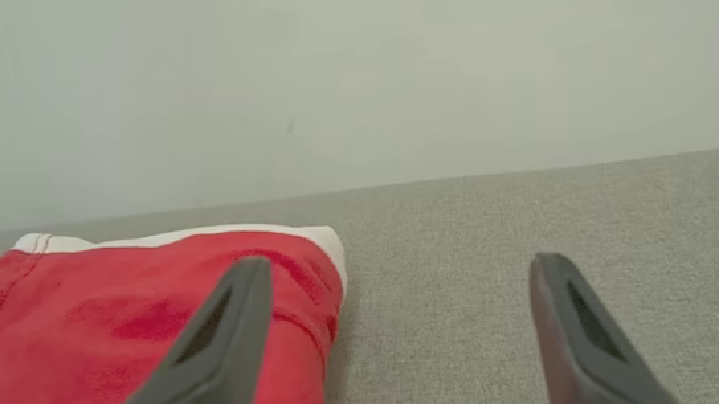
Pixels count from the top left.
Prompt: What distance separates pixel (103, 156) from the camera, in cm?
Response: 69.5 centimetres

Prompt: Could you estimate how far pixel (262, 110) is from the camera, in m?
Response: 0.649 metres

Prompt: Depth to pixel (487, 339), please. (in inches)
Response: 10.9 inches

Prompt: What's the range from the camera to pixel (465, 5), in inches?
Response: 23.0 inches

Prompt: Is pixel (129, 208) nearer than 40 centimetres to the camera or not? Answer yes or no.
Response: No

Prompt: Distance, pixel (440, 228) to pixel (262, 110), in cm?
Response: 31.9 centimetres

